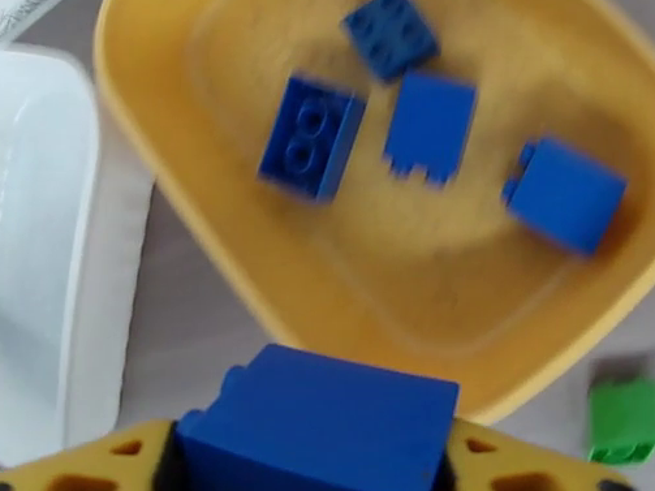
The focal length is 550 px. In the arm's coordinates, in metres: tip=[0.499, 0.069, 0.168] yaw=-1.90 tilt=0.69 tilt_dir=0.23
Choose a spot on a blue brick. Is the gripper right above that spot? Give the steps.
Blue brick: at (317, 473)
Going straight down, the gripper lands at: (325, 449)
Offset right in the picture ≈ 0.007 m
Offset up in the picture ≈ 0.004 m
Picture right, in the arm's axes = (cos(yaw), sin(yaw)) = (cos(-1.90), sin(-1.90)) = (-0.323, -0.946)
Picture up, in the arm's axes = (-sin(yaw), cos(yaw)) = (0.946, -0.323)
Move = offset right × picture right + offset up × picture up = 0.007 × (-0.323, -0.946) + 0.004 × (0.946, -0.323) = (0.002, -0.008) m
New position = tip + move = (0.499, 0.069) + (0.002, -0.008) = (0.501, 0.061) m
Length of the move = √(0.002² + (-0.008)²) = 0.008 m
Lined up (within 0.02 m)? 0.008 < 0.02, so yes
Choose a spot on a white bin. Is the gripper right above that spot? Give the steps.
White bin: at (5, 167)
Going straight down, the gripper lands at: (325, 449)
Offset right in the picture ≈ -0.296 m
Offset up in the picture ≈ 0.078 m
Picture right, in the arm's axes = (cos(yaw), sin(yaw)) = (cos(-1.90), sin(-1.90)) = (-0.323, -0.946)
Picture up, in the arm's axes = (-sin(yaw), cos(yaw)) = (0.946, -0.323)
Move = offset right × picture right + offset up × picture up = -0.296 × (-0.323, -0.946) + 0.078 × (0.946, -0.323) = (0.169, 0.255) m
New position = tip + move = (0.499, 0.069) + (0.169, 0.255) = (0.668, 0.324) m
Length of the move = √(0.169² + 0.255²) = 0.306 m
Lined up (within 0.02 m)? 0.306 ≥ 0.02, so no
